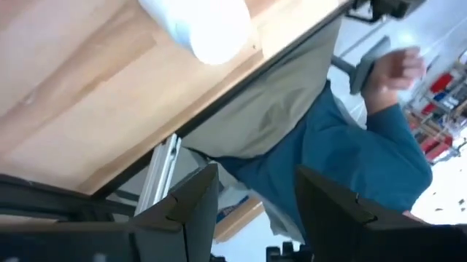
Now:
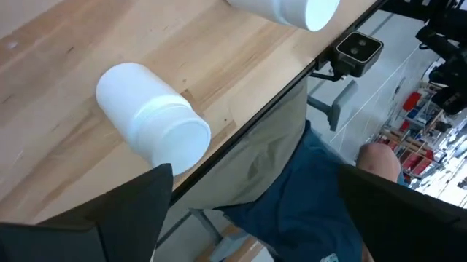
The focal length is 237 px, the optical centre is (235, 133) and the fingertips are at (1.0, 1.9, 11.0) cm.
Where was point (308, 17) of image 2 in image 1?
out of view
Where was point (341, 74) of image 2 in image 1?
[380, 14]
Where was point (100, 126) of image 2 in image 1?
[136, 21]
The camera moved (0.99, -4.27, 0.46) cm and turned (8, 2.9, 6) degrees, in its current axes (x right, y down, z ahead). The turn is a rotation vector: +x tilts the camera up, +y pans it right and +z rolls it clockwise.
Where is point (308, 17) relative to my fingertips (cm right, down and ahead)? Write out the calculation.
Match in image 1: out of view, so can't triangulate
Depth: about 13.7 cm
Right of the camera = (x - centre x) * depth / focal length = (308 - 235) * 13.7 / 237 = 4.2 cm
Down from the camera = (y - centre y) * depth / focal length = (17 - 133) * 13.7 / 237 = -6.7 cm
Offset = (right, down, depth) - fingertips = (4.2, -6.7, 13.7) - (1.0, 1.9, 11.0) = (3.2, -8.6, 2.7) cm
Between the fingers? no
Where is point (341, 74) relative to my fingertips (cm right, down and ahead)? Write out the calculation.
Match in image 1: (380, 14)
Lens distortion: small
Without the rotation = (380, 14) rotated by (-8, -2.9, -6) degrees = (346, 43)
Parallax in y = 43 - 74 = -31 px
Pixels from centre = 43 - 133 = -90 px
Depth = (focal length * move down - pixels from centre * move ahead) / parallax = (237 * (-4.27) - (-90) * 0.46) / (-31) = (-1011.99 - (-41.4)) / (-31) = -970.59 / (-31) = 31.3 cm
Right of the camera = (x - centre x) * depth / focal length = (341 - 235) * 31.3 / 237 = 14.0 cm
Down from the camera = (y - centre y) * depth / focal length = (74 - 133) * 31.3 / 237 = -7.8 cm
Offset = (right, down, depth) - fingertips = (14.0, -7.8, 31.3) - (1.0, 1.9, 11.0) = (13.0, -9.7, 20.3) cm
Between the fingers? no
